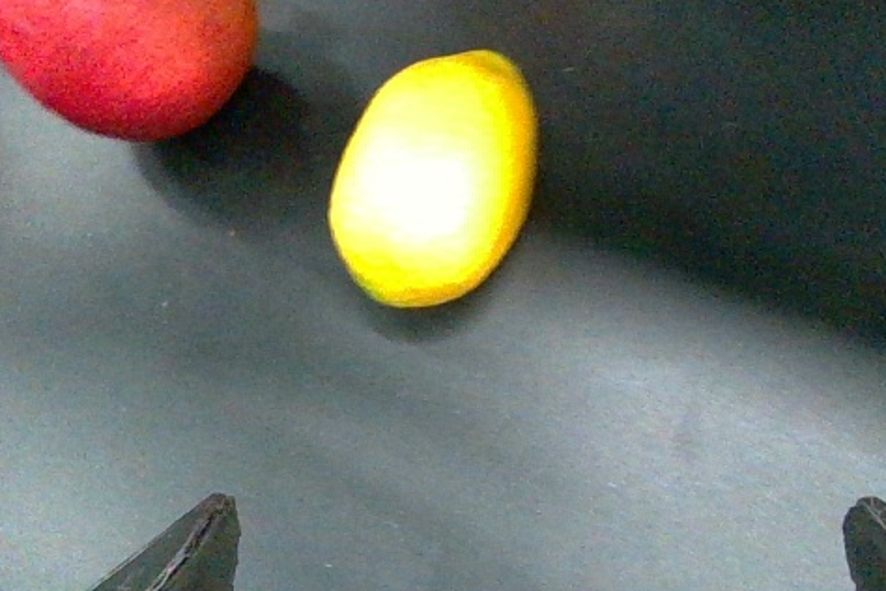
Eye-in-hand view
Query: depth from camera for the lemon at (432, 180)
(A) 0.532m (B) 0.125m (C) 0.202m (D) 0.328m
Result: (C) 0.202m
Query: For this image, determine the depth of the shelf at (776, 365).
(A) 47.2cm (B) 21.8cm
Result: (B) 21.8cm
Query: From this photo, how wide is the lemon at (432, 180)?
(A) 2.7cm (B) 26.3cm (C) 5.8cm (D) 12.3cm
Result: (C) 5.8cm
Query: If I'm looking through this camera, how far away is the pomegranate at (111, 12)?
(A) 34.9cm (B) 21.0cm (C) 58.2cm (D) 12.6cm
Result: (B) 21.0cm
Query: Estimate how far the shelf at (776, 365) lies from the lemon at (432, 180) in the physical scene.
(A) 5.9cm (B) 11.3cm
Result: (B) 11.3cm
